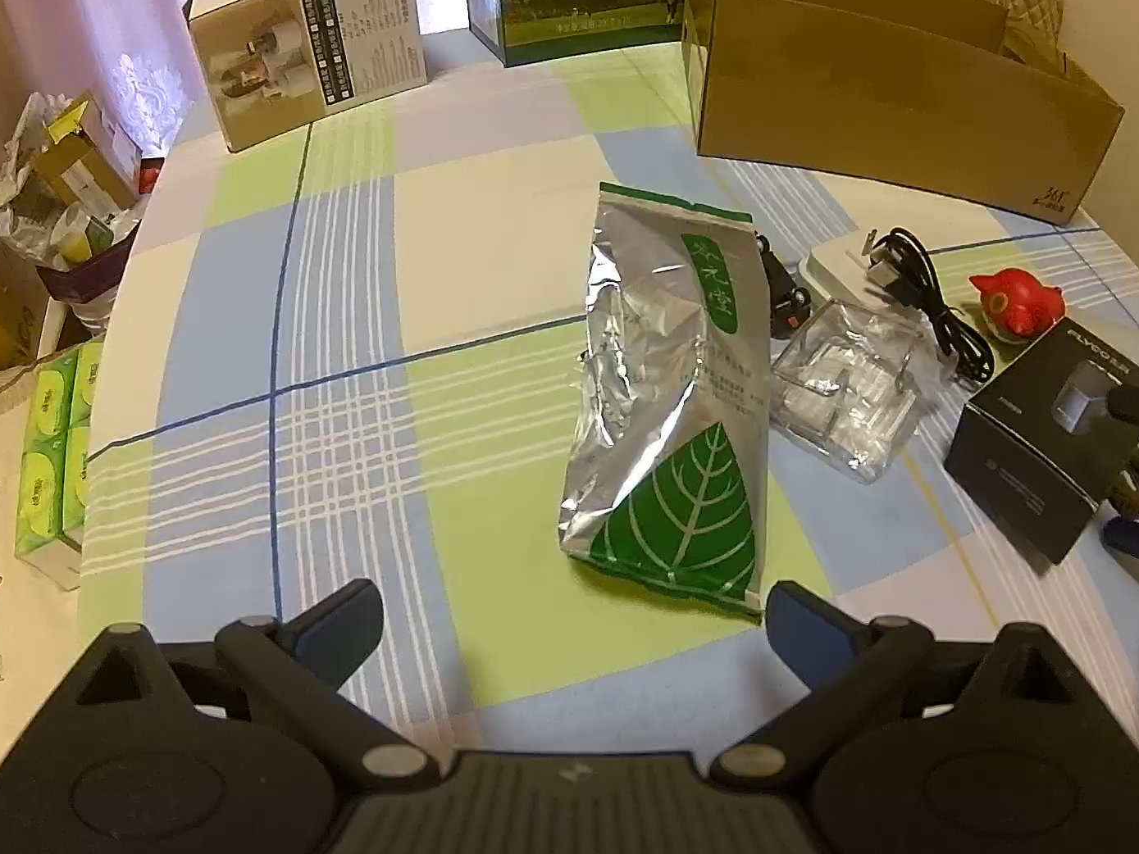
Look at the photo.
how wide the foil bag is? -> 7.9 centimeters.
